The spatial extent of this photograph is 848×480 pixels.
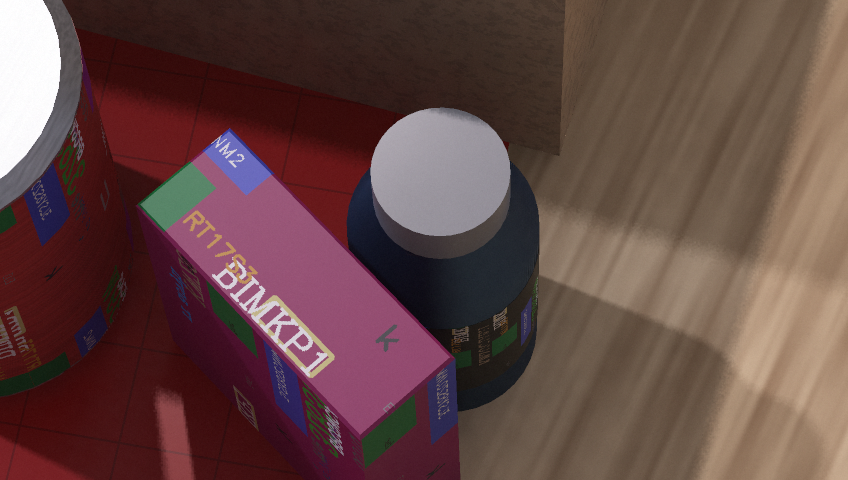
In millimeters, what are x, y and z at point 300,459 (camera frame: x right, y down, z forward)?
(-29, 51, 741)

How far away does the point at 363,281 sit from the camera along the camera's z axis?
68.3 cm

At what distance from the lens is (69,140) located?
678mm

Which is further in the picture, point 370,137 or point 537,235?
point 370,137

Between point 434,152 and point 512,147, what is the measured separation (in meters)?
0.11

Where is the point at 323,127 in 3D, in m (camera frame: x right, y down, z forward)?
(-0.025, -0.028, 0.791)

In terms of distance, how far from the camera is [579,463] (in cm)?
75.6

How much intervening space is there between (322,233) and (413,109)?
0.11m

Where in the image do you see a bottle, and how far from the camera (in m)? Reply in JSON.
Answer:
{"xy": [454, 243], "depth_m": 0.680}

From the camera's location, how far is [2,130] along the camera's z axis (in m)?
0.67

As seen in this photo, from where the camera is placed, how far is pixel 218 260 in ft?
2.25

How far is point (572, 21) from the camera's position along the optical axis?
73.3 centimetres

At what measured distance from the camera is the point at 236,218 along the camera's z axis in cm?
68.9

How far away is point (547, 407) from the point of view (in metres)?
0.76

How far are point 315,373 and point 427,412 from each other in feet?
0.10

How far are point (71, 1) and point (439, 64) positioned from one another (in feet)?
0.32

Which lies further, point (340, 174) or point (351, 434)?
point (340, 174)

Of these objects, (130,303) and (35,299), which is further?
(130,303)
